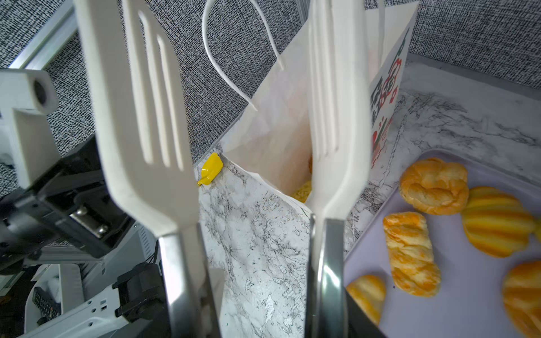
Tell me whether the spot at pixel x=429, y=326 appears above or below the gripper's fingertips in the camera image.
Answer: below
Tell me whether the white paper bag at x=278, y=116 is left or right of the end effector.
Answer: right
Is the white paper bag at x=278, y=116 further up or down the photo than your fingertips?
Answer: up
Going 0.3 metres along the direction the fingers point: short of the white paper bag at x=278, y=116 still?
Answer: no
